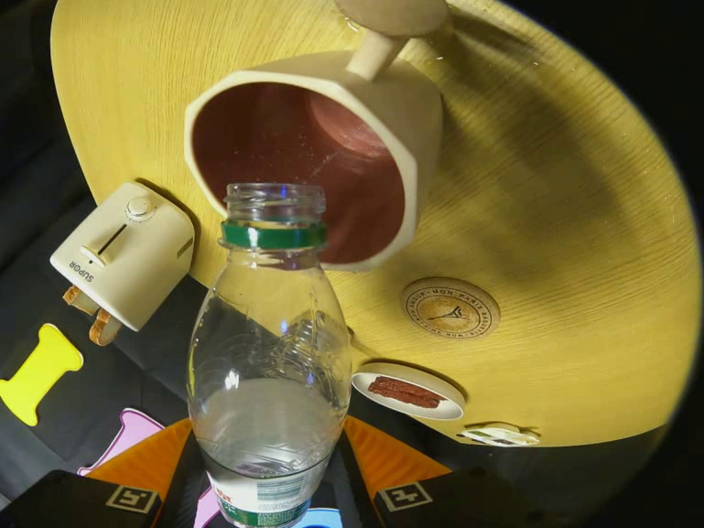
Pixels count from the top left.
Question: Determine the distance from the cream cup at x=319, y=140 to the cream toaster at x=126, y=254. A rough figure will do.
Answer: 25 centimeters

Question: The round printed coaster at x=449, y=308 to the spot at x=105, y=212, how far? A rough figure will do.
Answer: 40 centimeters

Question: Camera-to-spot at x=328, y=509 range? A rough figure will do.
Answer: 45 centimeters

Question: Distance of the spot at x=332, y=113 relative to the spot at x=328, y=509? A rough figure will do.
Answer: 77 centimeters

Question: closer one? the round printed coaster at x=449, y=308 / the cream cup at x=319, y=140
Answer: the cream cup

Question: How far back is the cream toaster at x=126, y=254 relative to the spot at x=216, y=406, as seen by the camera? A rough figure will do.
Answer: 18 centimeters

